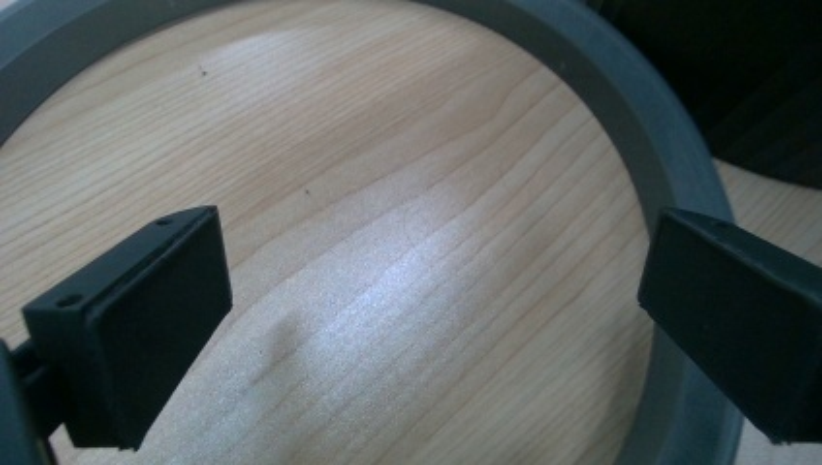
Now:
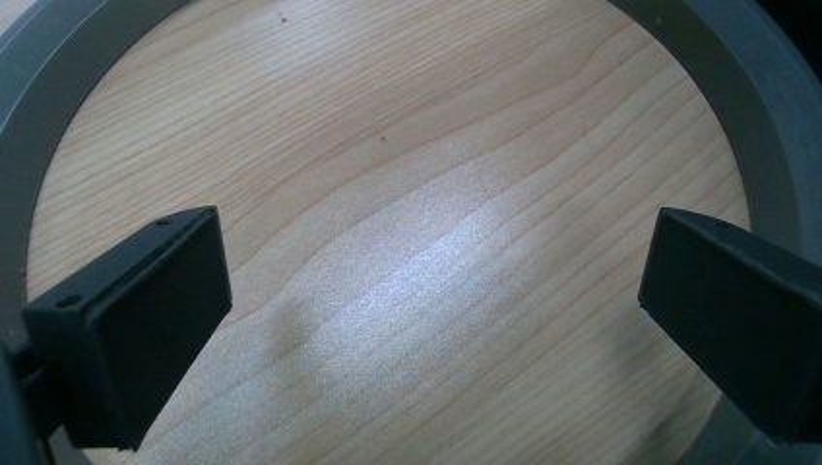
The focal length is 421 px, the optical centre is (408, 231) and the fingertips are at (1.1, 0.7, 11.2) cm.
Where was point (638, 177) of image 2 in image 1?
[552, 215]
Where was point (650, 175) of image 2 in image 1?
[563, 213]
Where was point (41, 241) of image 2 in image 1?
out of view
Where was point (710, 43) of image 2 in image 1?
[607, 87]
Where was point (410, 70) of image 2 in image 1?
[332, 120]
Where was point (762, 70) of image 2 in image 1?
[650, 115]
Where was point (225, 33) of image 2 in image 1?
[143, 89]
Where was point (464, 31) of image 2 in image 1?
[384, 80]
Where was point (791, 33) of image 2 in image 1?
[672, 80]
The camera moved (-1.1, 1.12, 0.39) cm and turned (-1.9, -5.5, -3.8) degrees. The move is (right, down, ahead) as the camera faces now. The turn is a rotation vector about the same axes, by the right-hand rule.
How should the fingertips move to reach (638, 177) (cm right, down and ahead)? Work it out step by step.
Match in image 1: (552, 215)
Lens distortion: small
Corrected for the turn = (552, 215) rotated by (1.9, 5.5, 3.8) degrees = (600, 211)
Parallax in x = 600 - 638 = -38 px
Pixels from centre = 600 - 408 = 192 px
Depth = (focal length * move right - pixels from centre * move ahead) / parallax = (421 * (-1.1) - 192 * 0.39) / (-38) = (-463.1 - 74.88) / (-38) = -537.98 / (-38) = 14.2 cm
Right of the camera = (x - centre x) * depth / focal length = (638 - 408) * 14.2 / 421 = 7.8 cm
Down from the camera = (y - centre y) * depth / focal length = (177 - 231) * 14.2 / 421 = -1.8 cm
Offset = (right, down, depth) - fingertips = (7.8, -1.8, 14.2) - (1.1, 0.7, 11.2) = (6.7, -2.5, 3.0) cm
Between the fingers? no
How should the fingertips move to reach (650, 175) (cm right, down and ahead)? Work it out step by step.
Match in image 1: (563, 213)
Lens distortion: small
Corrected for the turn = (563, 213) rotated by (1.9, 5.5, 3.8) degrees = (612, 210)
Parallax in x = 612 - 650 = -38 px
Pixels from centre = 612 - 408 = 204 px
Depth = (focal length * move right - pixels from centre * move ahead) / parallax = (421 * (-1.1) - 204 * 0.39) / (-38) = (-463.1 - 79.56) / (-38) = -542.66 / (-38) = 14.3 cm
Right of the camera = (x - centre x) * depth / focal length = (650 - 408) * 14.3 / 421 = 8.2 cm
Down from the camera = (y - centre y) * depth / focal length = (175 - 231) * 14.3 / 421 = -1.9 cm
Offset = (right, down, depth) - fingertips = (8.2, -1.9, 14.3) - (1.1, 0.7, 11.2) = (7.1, -2.6, 3.1) cm
Between the fingers? no
